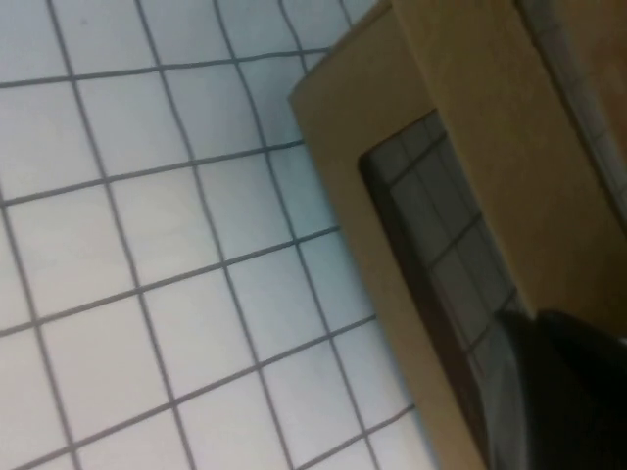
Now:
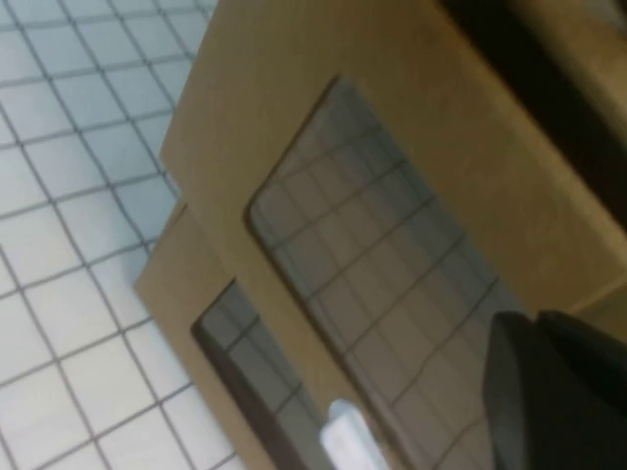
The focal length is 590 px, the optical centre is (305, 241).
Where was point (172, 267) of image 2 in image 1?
[342, 82]
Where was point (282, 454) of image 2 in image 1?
[431, 332]
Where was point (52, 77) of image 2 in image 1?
out of view
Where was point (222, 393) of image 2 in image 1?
[365, 249]
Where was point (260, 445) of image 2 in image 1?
[400, 316]
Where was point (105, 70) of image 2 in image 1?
out of view
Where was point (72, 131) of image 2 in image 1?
out of view
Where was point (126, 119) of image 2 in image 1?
out of view
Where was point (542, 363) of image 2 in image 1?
on the gripper
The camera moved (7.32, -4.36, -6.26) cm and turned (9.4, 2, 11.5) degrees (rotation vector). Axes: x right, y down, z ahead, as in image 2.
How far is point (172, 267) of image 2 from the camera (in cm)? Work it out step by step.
In image 1: (342, 82)
Lens distortion: small
Without the rotation = (342, 82) rotated by (-9.4, -2, -11.5) degrees = (299, 180)
Shift in x = 299 - 172 = 127 px
Pixels from centre = 299 - 305 = -6 px
Depth = (focal length × move right - pixels from centre × move ahead) / shift = (590 × 7.32 - (-6) × (-6.26)) / 127 = (4318.8 - 37.56) / 127 = 4281.24 / 127 = 33.7 cm
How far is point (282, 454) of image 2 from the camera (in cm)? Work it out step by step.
In image 1: (431, 332)
Lens distortion: small
Without the rotation = (431, 332) rotated by (-9.4, -2, -11.5) degrees = (440, 407)
Shift in x = 440 - 282 = 158 px
Pixels from centre = 440 - 305 = 135 px
Depth = (focal length × move right - pixels from centre × move ahead) / shift = (590 × 7.32 - 135 × (-6.26)) / 158 = (4318.8 - (-845.1)) / 158 = 5163.9 / 158 = 32.7 cm
